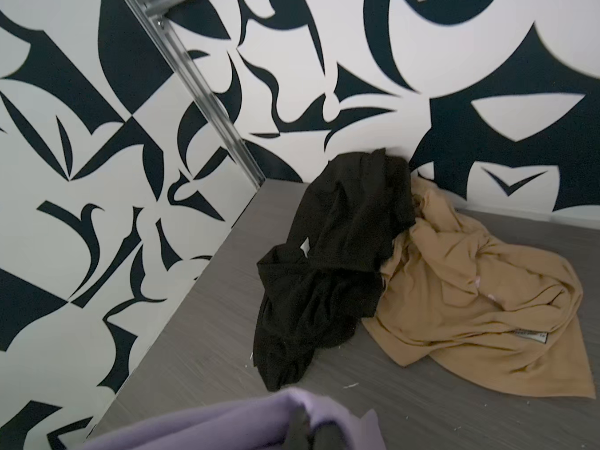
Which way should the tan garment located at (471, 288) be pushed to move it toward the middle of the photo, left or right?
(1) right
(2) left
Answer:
2
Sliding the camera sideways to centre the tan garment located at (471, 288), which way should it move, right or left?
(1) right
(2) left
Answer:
1
